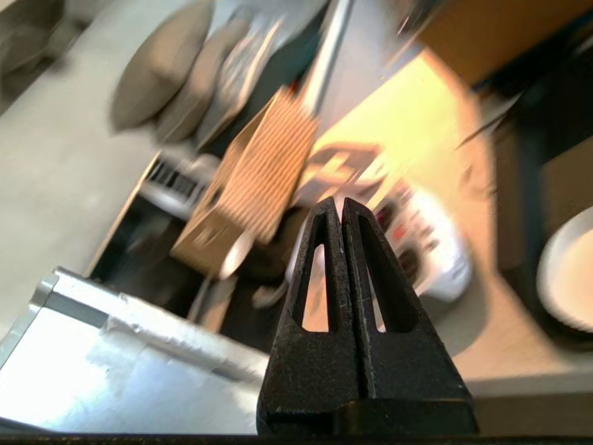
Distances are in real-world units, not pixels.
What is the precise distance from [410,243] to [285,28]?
1522 millimetres

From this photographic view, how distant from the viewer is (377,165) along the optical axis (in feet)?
2.26

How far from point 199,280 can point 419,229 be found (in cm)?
79.2

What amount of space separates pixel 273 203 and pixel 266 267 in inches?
7.88

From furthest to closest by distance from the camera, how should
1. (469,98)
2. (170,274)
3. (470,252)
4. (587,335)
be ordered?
(170,274) → (469,98) → (470,252) → (587,335)

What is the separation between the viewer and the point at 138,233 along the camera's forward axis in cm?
108.9

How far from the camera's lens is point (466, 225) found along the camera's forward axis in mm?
448

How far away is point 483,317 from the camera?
1.201 ft

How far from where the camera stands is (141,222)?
3.604ft

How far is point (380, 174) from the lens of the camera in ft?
2.19

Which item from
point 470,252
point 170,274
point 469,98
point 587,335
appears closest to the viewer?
point 587,335

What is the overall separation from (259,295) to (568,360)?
22.56 inches

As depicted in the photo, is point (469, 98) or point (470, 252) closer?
point (470, 252)

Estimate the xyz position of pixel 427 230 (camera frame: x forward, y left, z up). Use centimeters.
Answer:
(42.9, -14.1, -0.8)

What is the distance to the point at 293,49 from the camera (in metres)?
1.64

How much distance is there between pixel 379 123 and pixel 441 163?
27.4 cm

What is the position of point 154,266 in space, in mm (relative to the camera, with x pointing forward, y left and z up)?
(1076, 380, -118)

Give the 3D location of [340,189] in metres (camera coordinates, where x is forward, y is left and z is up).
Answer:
(0.683, -0.075, 0.057)

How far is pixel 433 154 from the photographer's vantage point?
0.58 metres

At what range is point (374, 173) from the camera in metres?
0.68

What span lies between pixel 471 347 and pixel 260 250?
445 millimetres

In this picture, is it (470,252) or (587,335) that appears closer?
(587,335)
